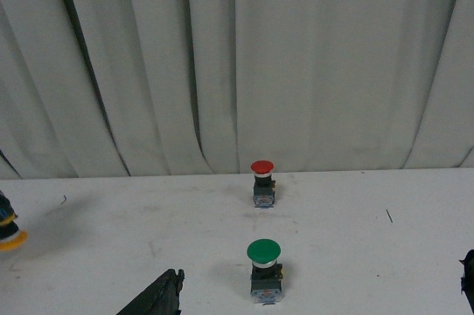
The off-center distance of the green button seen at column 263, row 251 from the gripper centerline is 1.1 in left.
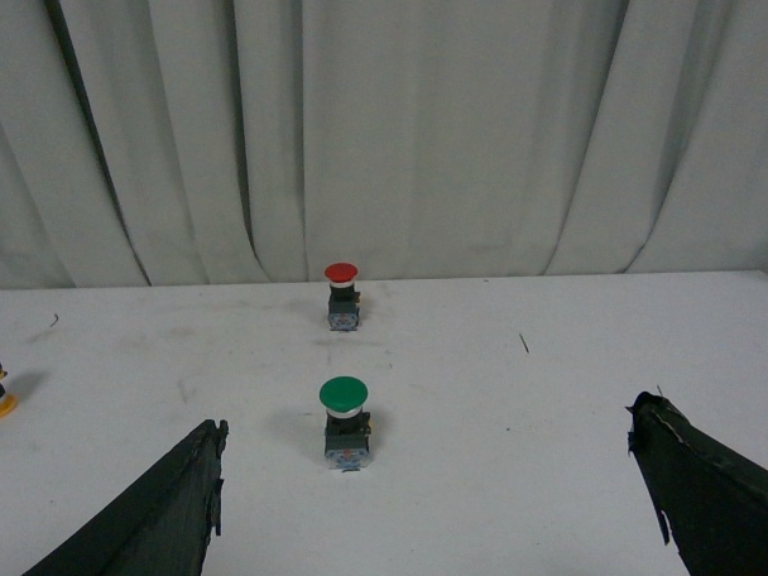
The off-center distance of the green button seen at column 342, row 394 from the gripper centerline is 1.1 in left.
